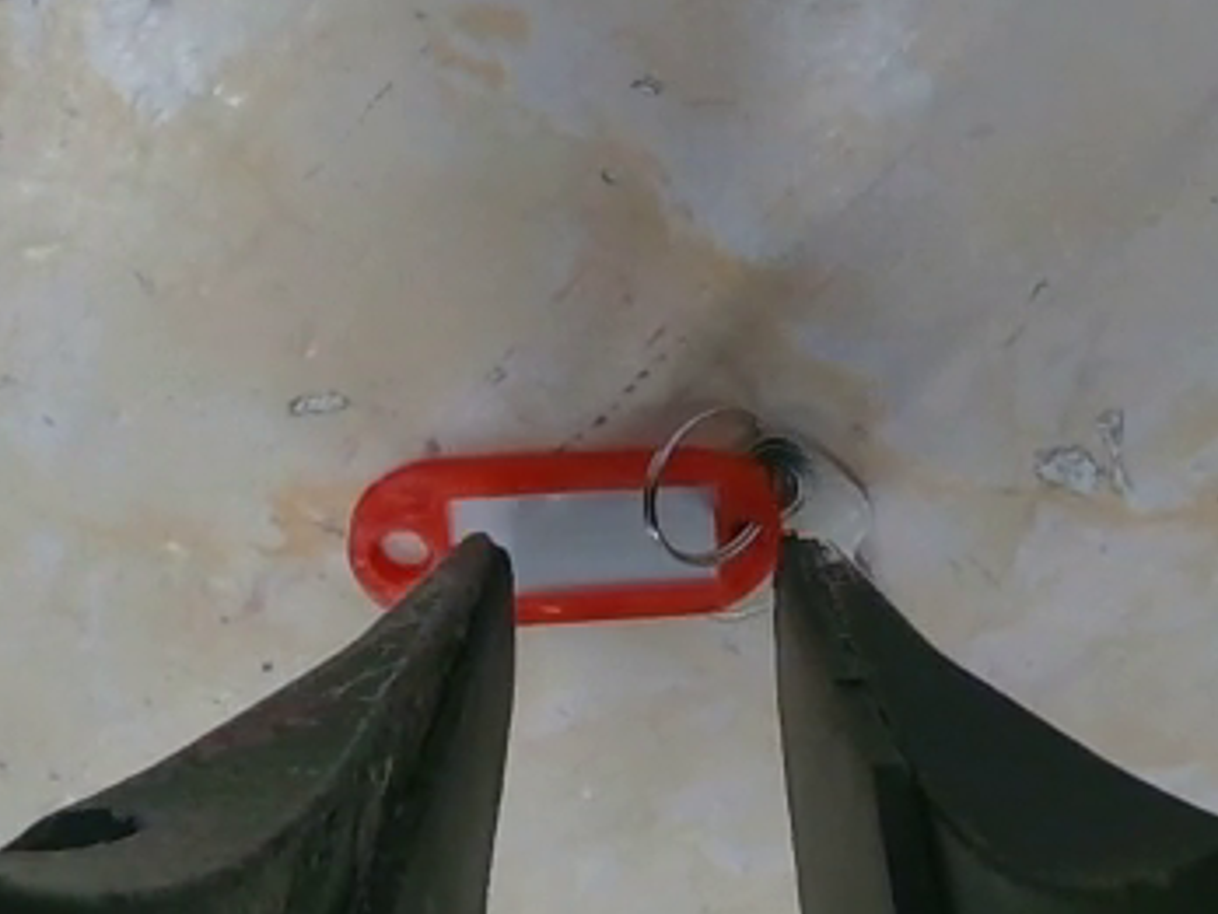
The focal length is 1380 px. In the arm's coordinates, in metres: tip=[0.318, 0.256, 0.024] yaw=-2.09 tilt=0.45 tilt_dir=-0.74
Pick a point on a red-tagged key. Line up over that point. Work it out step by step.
Red-tagged key: at (565, 516)
Where the gripper would land: (646, 528)
Error right in the image ≈ -0.009 m
Error up in the image ≈ 0.002 m
Image right, in the arm's axes = (cos(yaw), sin(yaw)) = (cos(-2.09), sin(-2.09)) = (-0.496, -0.868)
Image up, in the arm's axes = (-sin(yaw), cos(yaw)) = (0.868, -0.496)
Move = error right × image right + error up × image up = -0.009 × (-0.496, -0.868) + 0.002 × (0.868, -0.496) = (0.006, 0.007) m
Goal = tip + move = (0.318, 0.256) + (0.006, 0.007) = (0.324, 0.263) m
Length of the move = √(0.006² + 0.007²) = 0.009 m
Lined up before the move (within 0.02 m)? 0.009 < 0.02, so yes
